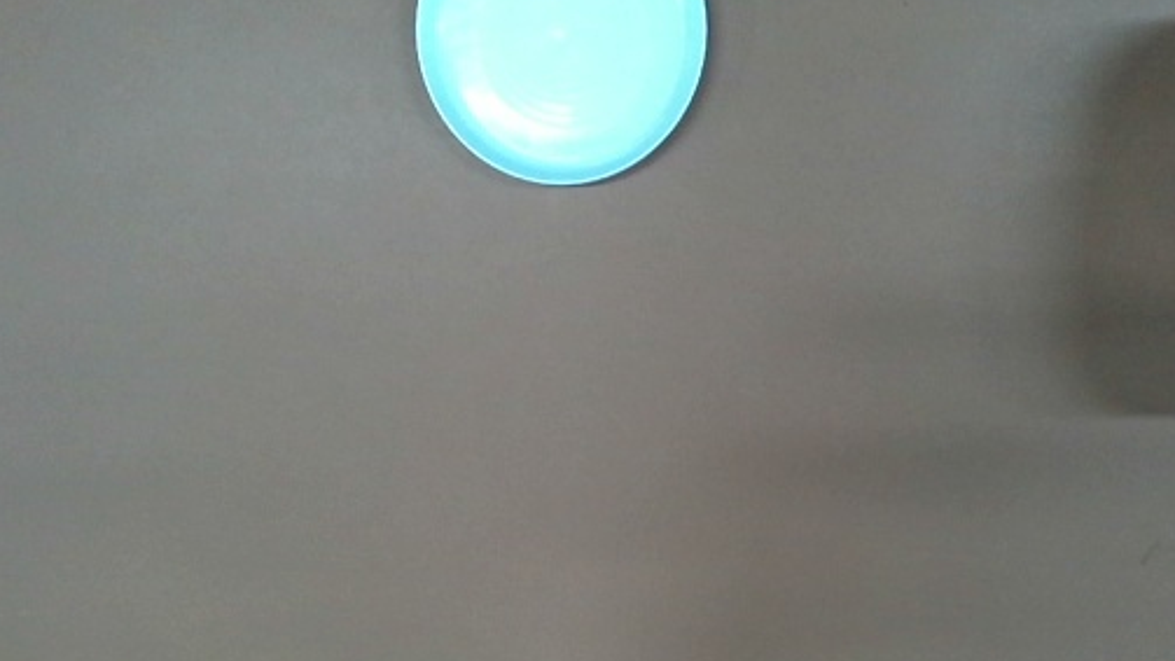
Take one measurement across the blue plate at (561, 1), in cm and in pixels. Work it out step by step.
Actual size ≈ 18.4 cm
Opposite edges: (416, 29), (706, 29)
Size in pixels = 706 - 416 = 290 px
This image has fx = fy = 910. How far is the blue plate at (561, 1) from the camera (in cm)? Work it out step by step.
Depth = focal length * actual size / size in pixels = 910 * 18.4 / 290 = 57.7 cm
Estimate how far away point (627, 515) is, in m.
0.664
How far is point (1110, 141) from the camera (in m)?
0.586
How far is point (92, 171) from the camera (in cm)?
62.3
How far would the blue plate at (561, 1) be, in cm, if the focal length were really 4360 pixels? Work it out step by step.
Depth = focal length * actual size / size in pixels = 4360 * 18.4 / 290 = 276.6 cm
